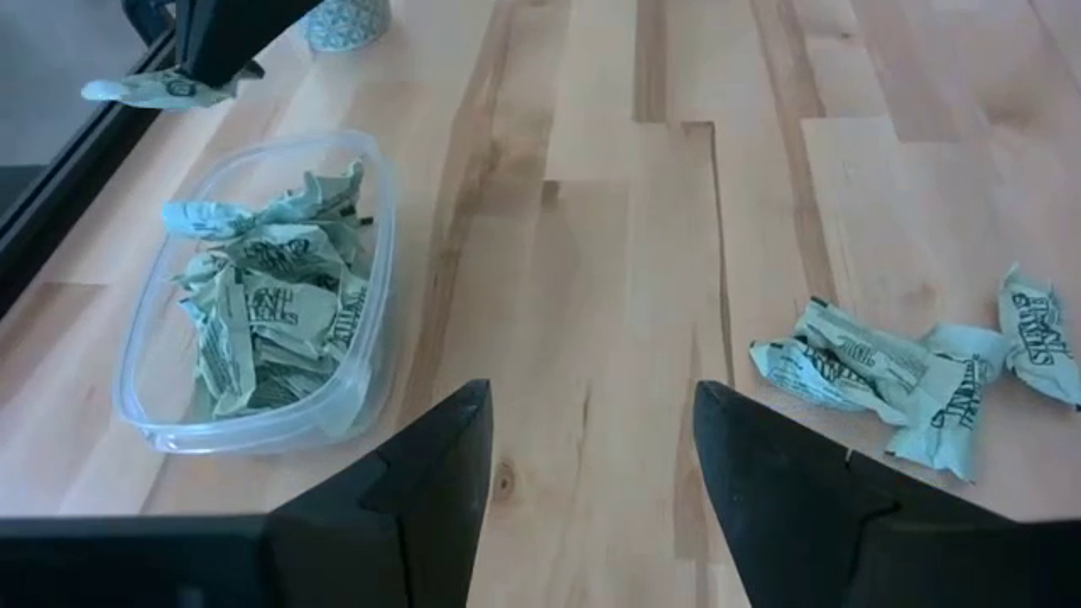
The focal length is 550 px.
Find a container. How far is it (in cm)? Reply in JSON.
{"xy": [260, 171], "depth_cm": 31.6}
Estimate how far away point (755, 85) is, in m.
0.301
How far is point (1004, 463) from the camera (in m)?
0.179
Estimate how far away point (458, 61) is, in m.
0.350
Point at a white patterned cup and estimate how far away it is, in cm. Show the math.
Position in the image: (347, 24)
Edge pixels: (304, 26), (389, 26)
Apparent size = 389 - 304 = 85 px
True size ~ 5.5 cm
Distance from the camera = focal length * true size / apparent size = 550 * 5.5 / 85 = 35.6 cm
